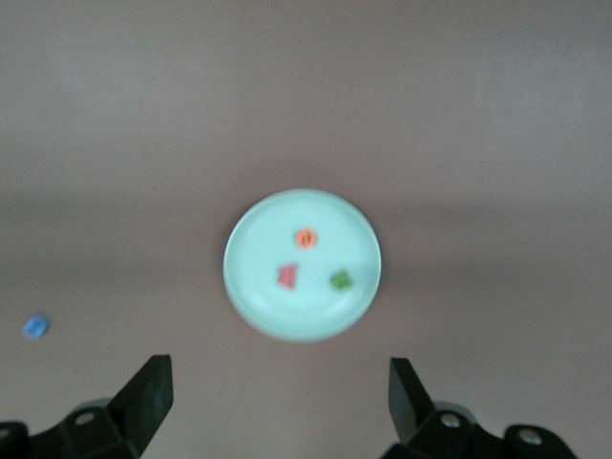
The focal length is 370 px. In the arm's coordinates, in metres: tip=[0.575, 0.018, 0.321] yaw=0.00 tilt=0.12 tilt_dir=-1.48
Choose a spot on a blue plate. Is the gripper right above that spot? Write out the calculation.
Blue plate: pixel (302, 263)
Spot straight below the gripper: (294, 220)
Offset right in the picture ≈ 0.009 m
Offset up in the picture ≈ -0.059 m
Picture right, in the arm's axes = (cos(yaw), sin(yaw)) = (cos(0.00), sin(0.00)) = (1.000, 0.000)
Picture up, in the arm's axes = (-sin(yaw), cos(yaw)) = (0.000, 1.000)
Move = offset right × picture right + offset up × picture up = 0.009 × (1.000, 0.000) + (-0.059) × (0.000, 1.000) = (0.009, -0.059) m
Goal = tip + move = (0.575, 0.018) + (0.009, -0.059) = (0.584, -0.041) m
Distance to move = √(0.009² + (-0.059)²) = 0.060 m
Lined up (within 0.02 m)? 0.060 ≥ 0.02, so no
